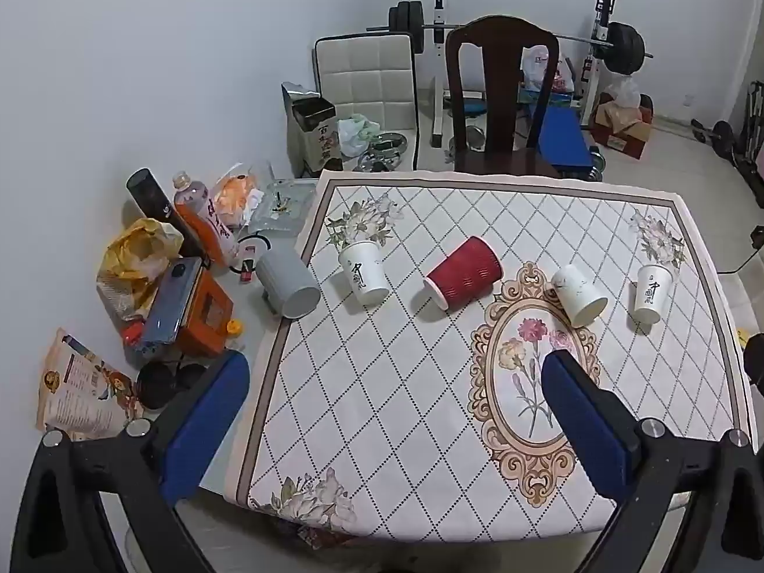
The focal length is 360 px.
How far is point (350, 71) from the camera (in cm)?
129.3
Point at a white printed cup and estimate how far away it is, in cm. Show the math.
Pixel: (365, 273)
Endpoints: (356, 242), (373, 306)
Apparent size = sqrt((373 - 356)^2 + (306 - 242)^2) = 66 px
Physical size ≈ 10.7 cm
Depth = focal length * physical size / apparent size = 360 * 10.7 / 66 = 58.4 cm
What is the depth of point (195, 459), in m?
0.072
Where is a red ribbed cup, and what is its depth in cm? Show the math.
Pixel: (463, 273)
Endpoints: (435, 301), (493, 252)
Apparent size = sqrt((493 - 435)^2 + (301 - 252)^2) = 76 px
Physical size ≈ 11.6 cm
Depth = focal length * physical size / apparent size = 360 * 11.6 / 76 = 54.9 cm
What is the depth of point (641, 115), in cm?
171.5
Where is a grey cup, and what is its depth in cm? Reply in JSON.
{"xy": [288, 282], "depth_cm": 53.3}
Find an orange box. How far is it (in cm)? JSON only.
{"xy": [199, 313], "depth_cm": 49.2}
